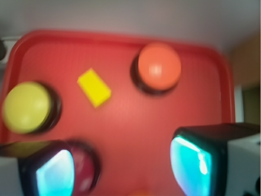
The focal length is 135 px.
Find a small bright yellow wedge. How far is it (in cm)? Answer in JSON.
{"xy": [94, 87], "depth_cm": 22.5}
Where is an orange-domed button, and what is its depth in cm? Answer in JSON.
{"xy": [159, 66], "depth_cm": 21.3}
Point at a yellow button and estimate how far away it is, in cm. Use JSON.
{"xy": [25, 107], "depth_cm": 18.9}
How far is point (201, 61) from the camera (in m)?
0.258
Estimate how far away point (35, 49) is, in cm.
23.6
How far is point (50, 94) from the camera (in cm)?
20.9
